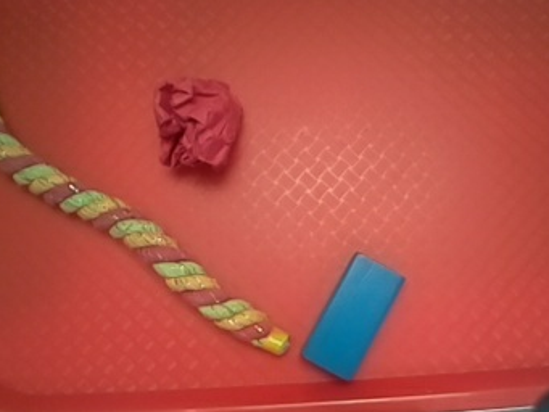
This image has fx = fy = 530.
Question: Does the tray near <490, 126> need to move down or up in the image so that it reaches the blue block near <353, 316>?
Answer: down

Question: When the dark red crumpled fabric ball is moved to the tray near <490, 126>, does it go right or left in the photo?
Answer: right

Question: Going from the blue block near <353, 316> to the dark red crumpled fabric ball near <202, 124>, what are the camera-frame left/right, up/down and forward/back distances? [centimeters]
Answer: left: 7.2 cm / up: 9.1 cm / back: 2.2 cm

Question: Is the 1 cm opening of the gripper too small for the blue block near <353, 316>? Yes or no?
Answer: yes

